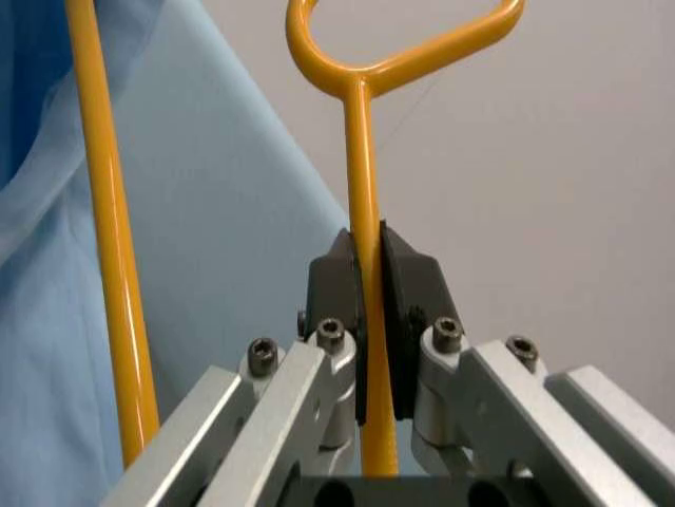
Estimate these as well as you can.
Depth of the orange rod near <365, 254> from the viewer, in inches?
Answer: roughly 5.0 inches
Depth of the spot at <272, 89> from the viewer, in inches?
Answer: roughly 26.5 inches
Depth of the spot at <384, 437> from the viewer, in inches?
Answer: roughly 4.8 inches
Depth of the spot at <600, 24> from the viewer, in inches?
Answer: roughly 24.0 inches
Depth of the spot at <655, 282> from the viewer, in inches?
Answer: roughly 22.6 inches
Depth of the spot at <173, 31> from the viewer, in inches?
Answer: roughly 26.0 inches
